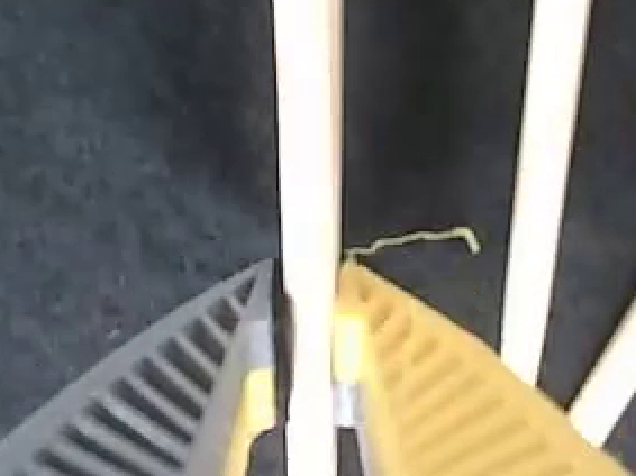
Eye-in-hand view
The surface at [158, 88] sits 12.1 centimetres from the camera.
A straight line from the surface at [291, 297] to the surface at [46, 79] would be 3.9 centimetres long.
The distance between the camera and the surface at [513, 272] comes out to 13.3 centimetres.
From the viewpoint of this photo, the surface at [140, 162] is 12.6 centimetres away.
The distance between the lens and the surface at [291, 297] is 12.4 centimetres.
